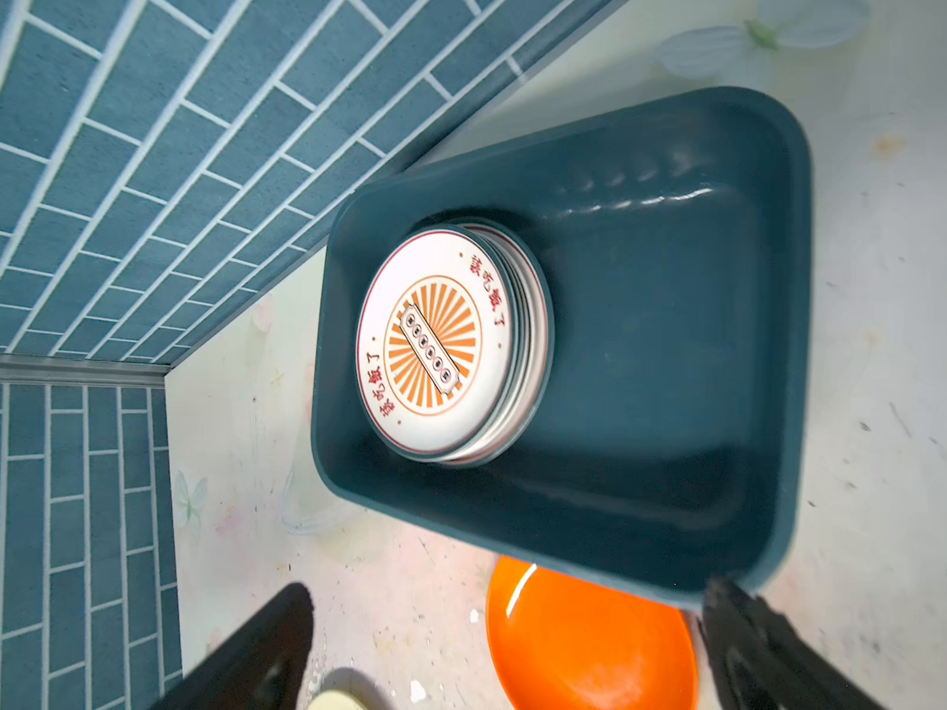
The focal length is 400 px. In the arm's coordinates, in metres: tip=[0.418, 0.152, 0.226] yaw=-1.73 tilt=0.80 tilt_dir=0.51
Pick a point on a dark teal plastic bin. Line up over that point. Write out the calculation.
Dark teal plastic bin: pixel (643, 491)
Where the gripper would land: (663, 486)
Gap right in the image ≈ -0.014 m
Gap up in the image ≈ -0.004 m
Image right, in the arm's axes = (cos(yaw), sin(yaw)) = (cos(-1.73), sin(-1.73)) = (-0.159, -0.987)
Image up, in the arm's axes = (-sin(yaw), cos(yaw)) = (0.987, -0.159)
Move = gap right × image right + gap up × image up = -0.014 × (-0.159, -0.987) + (-0.004) × (0.987, -0.159) = (-0.002, 0.014) m
Target = tip + move = (0.418, 0.152) + (-0.002, 0.014) = (0.416, 0.166) m
Length of the move = √((-0.002)² + 0.014²) = 0.014 m
Lined up to begin with (within 0.02 m)? 0.014 < 0.02, so yes
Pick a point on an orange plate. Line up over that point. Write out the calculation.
Orange plate: pixel (588, 646)
Where the gripper would land: (663, 486)
Gap right in the image ≈ -0.057 m
Gap up in the image ≈ -0.109 m
Image right, in the arm's axes = (cos(yaw), sin(yaw)) = (cos(-1.73), sin(-1.73)) = (-0.159, -0.987)
Image up, in the arm's axes = (-sin(yaw), cos(yaw)) = (0.987, -0.159)
Move = gap right × image right + gap up × image up = -0.057 × (-0.159, -0.987) + (-0.109) × (0.987, -0.159) = (-0.099, 0.074) m
Target = tip + move = (0.418, 0.152) + (-0.099, 0.074) = (0.319, 0.226) m
Length of the move = √((-0.099)² + 0.074²) = 0.124 m
Lined up to begin with (within 0.02 m)? 0.124 ≥ 0.02, so no
